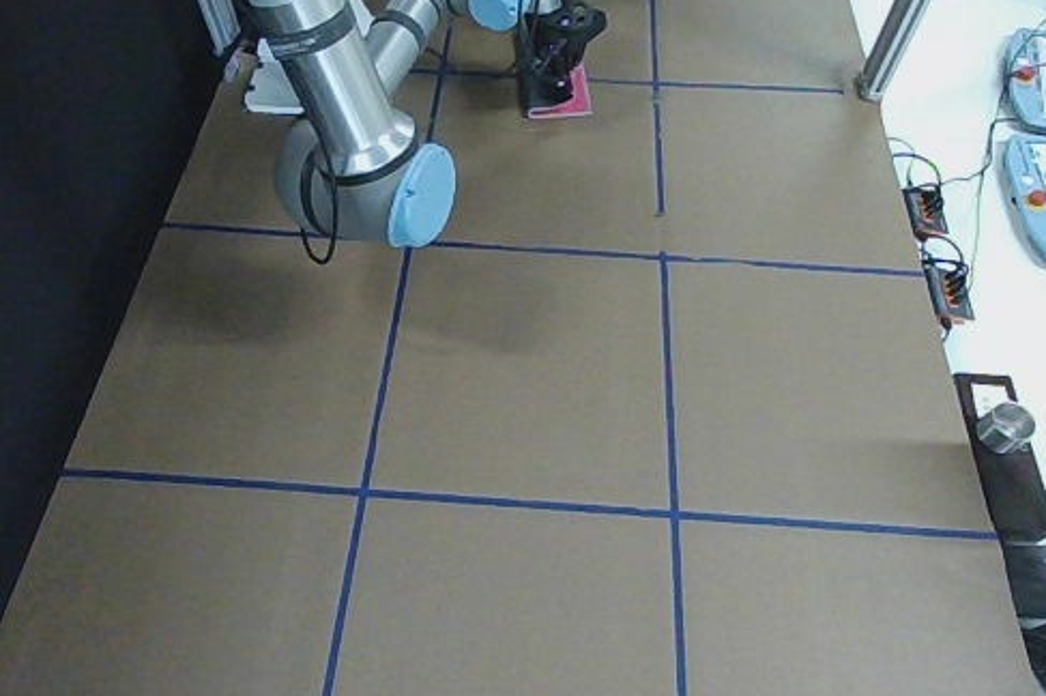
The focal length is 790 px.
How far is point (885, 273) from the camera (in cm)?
122.0
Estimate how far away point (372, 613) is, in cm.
93.7
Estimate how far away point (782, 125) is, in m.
1.402
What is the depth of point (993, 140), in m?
1.523
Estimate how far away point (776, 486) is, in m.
1.028
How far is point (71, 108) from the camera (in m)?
1.135
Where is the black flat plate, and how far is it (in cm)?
(1014, 486), 106.4 cm
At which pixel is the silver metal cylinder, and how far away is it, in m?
(1006, 426), 1.083 m
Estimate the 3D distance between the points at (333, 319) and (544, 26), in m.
0.552
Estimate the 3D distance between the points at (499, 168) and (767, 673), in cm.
83.2
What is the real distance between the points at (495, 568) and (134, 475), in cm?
48.7
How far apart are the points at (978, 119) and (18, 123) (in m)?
1.641
